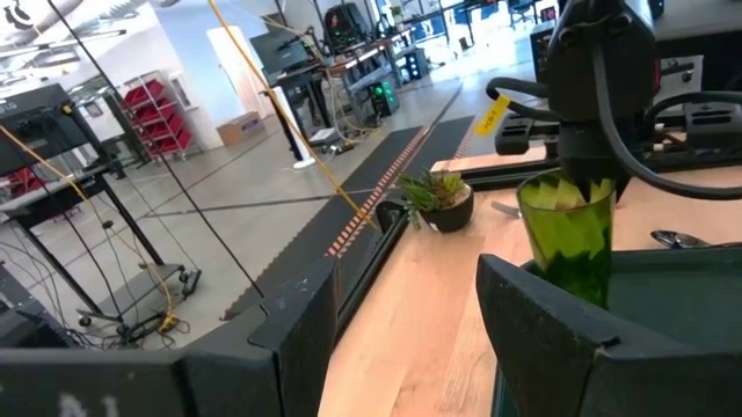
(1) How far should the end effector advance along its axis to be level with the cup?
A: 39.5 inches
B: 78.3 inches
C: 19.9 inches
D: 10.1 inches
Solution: D: 10.1 inches
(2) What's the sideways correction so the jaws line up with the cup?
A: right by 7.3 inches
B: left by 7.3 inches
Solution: A: right by 7.3 inches
